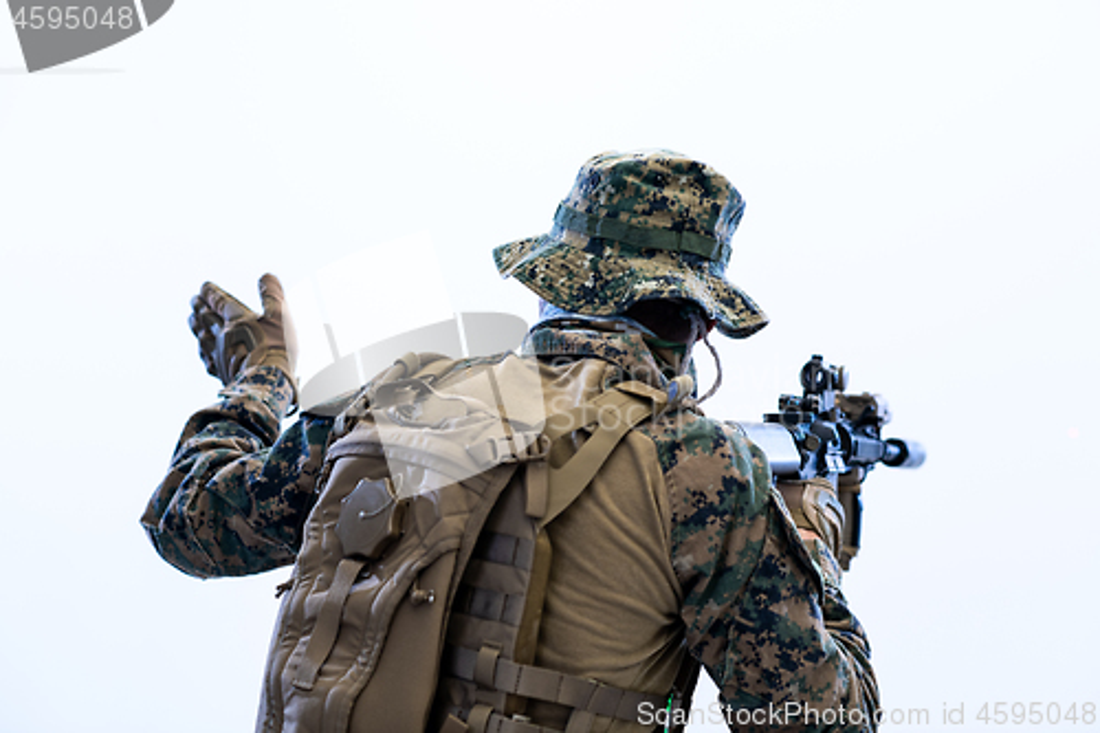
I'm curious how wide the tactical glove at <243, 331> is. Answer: around 0.13 m
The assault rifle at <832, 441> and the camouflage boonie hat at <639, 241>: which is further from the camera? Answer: the assault rifle
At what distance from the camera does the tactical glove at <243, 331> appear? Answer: around 1.43 m
